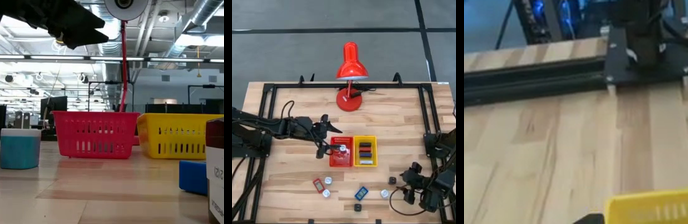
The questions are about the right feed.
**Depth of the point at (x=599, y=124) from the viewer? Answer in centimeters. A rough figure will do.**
About 53 centimeters from the camera.

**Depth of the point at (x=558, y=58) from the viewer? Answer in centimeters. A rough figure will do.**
About 71 centimeters from the camera.

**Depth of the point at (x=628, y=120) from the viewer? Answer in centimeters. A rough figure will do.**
About 52 centimeters from the camera.

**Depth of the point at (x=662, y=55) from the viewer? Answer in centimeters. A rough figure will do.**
About 58 centimeters from the camera.

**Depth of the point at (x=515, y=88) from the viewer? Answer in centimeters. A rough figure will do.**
About 63 centimeters from the camera.

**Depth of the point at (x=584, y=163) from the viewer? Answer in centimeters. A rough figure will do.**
About 47 centimeters from the camera.

